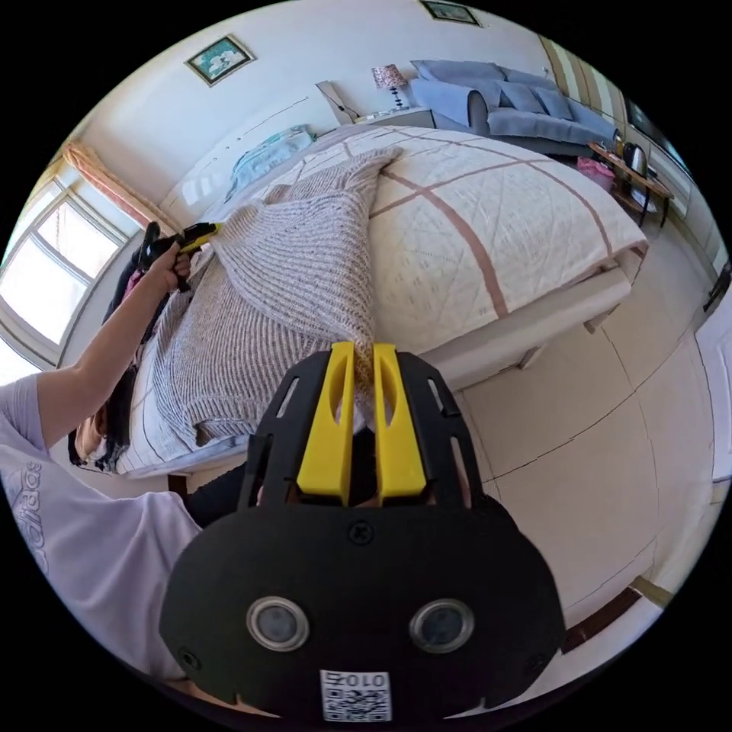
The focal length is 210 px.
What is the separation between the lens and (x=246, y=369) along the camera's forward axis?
23.2cm

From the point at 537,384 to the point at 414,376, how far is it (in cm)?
75.0

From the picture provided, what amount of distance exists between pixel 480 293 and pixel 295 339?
188mm

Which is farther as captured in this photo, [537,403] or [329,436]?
[537,403]

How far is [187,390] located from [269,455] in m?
0.329

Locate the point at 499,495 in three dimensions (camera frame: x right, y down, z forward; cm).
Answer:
(42.0, 38.3, 52.4)

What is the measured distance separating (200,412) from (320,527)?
0.328 meters

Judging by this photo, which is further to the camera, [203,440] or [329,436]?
[203,440]

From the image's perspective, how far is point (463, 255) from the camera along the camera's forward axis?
0.168m

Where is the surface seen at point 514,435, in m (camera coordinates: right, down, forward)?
(0.478, 0.201, 0.571)

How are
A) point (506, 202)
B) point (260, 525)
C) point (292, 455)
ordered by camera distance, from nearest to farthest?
point (260, 525) → point (292, 455) → point (506, 202)

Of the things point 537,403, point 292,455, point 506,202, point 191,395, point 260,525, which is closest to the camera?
point 260,525

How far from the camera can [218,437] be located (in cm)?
30.3

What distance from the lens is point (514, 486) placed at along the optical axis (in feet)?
1.689

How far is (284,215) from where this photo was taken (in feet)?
0.849

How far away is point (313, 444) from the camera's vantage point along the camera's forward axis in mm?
70

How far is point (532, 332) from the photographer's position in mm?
230

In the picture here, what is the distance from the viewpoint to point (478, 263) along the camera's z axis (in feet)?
0.545

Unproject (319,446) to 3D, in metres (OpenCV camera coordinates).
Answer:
(-0.016, 0.025, 0.070)

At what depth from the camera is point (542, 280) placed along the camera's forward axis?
0.159 m

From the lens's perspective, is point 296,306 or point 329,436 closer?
point 329,436

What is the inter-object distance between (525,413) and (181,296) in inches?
40.03

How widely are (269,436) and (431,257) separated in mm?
195
